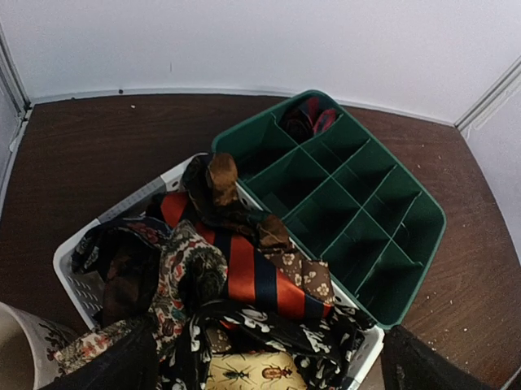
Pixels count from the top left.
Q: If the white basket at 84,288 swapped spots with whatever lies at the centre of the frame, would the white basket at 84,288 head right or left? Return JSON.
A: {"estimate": "right"}
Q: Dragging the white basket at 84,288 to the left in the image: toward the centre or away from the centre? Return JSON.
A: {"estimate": "away from the centre"}
